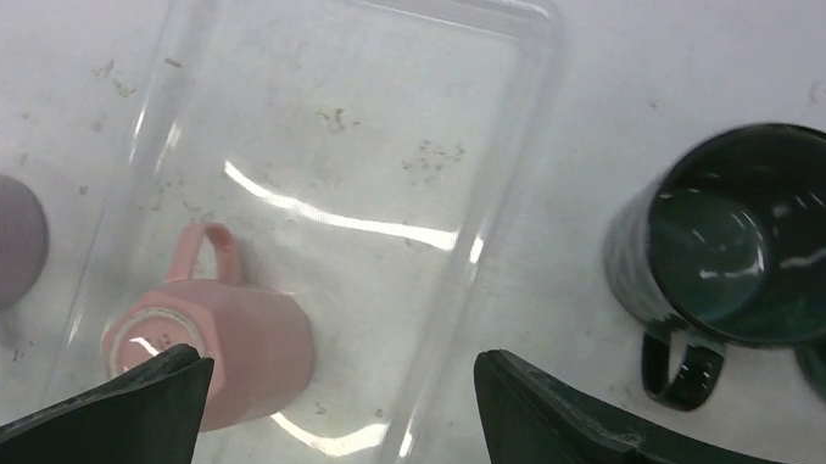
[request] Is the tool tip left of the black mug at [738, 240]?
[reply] Yes
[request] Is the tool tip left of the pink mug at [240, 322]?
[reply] No
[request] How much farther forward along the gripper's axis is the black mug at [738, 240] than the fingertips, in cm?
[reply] 11.9 centimeters or so.
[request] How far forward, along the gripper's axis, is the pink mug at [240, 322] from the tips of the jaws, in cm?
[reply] Approximately 6.8 centimeters.
